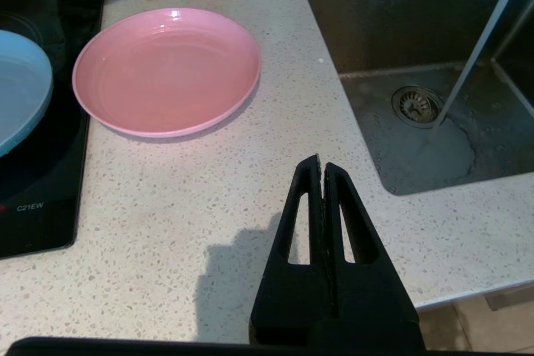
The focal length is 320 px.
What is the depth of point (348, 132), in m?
0.347
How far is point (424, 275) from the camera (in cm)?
27.5
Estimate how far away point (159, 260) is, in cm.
27.1
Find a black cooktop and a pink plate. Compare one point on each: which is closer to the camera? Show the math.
Black cooktop: at (25, 208), depth ≈ 28.1 cm
Pink plate: at (167, 69), depth ≈ 37.7 cm
Compare the depths: 28.1 < 37.7
Closer: black cooktop
